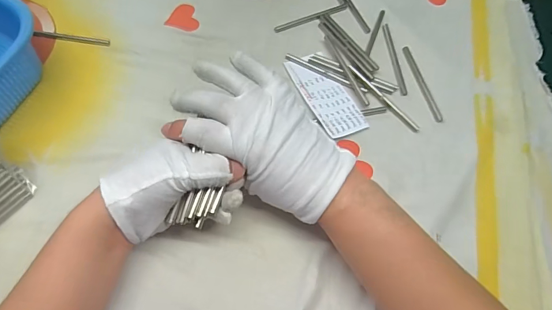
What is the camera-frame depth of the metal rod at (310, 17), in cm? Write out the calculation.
Opposite edges: (273, 30), (347, 6)
Real span parallel to the image plane: about 8.9 cm
Span in the image = sqrt((347 - 273)^2 + (30 - 6)^2) = 78 px
Focal length: about 360 px
Distance from the camera = focal length * real span / span in the image = 360 * 8.9 / 78 = 41.1 cm
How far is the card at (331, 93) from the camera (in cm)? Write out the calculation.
Opposite edges: (301, 58), (350, 134)
Real span parallel to the image plane: about 9.3 cm
Span in the image = sqrt((350 - 301)^2 + (134 - 58)^2) = 90 px
Distance from the camera = focal length * real span / span in the image = 360 * 9.3 / 90 = 37.2 cm
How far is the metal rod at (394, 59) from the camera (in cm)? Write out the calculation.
Opposite edges: (384, 23), (404, 96)
Real span parallel to the image plane: about 8.2 cm
Span in the image = sqrt((404 - 384)^2 + (96 - 23)^2) = 76 px
Distance from the camera = focal length * real span / span in the image = 360 * 8.2 / 76 = 38.8 cm
